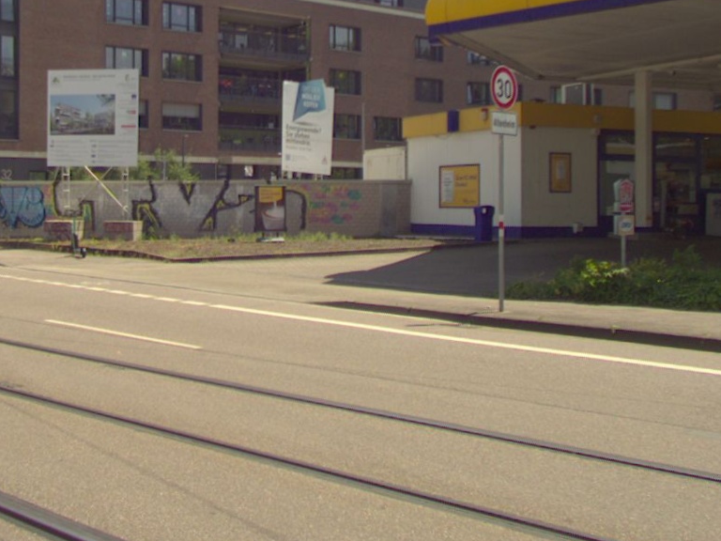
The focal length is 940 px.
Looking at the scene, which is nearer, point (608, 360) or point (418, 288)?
point (608, 360)

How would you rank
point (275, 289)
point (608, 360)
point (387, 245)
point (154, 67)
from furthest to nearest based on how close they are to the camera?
point (154, 67) > point (387, 245) > point (275, 289) > point (608, 360)

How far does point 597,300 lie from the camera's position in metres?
15.1

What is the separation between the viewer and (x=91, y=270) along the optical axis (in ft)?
67.6

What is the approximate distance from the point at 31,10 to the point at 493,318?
41.6m

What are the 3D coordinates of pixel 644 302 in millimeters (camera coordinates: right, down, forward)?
(3989, 411, 14642)

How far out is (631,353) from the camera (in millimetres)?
10386

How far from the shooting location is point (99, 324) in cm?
1091

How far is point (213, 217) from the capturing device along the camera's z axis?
2945 centimetres

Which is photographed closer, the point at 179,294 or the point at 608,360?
the point at 608,360

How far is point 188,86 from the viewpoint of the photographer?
54.4 meters

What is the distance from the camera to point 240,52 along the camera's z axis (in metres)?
57.0

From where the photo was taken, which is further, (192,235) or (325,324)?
(192,235)

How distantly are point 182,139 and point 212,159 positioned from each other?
2457 millimetres

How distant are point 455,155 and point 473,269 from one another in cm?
824

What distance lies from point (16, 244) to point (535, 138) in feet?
50.2

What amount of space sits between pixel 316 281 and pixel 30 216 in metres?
15.2

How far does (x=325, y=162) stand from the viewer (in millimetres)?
44006

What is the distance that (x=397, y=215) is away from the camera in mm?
29368

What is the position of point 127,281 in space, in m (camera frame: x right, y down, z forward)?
(-4.57, 0.24, 17.99)

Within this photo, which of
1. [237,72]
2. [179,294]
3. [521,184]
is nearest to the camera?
[179,294]

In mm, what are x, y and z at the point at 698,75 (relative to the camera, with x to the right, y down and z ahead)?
(9661, -5586, 29357)

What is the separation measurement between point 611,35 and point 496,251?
547 cm
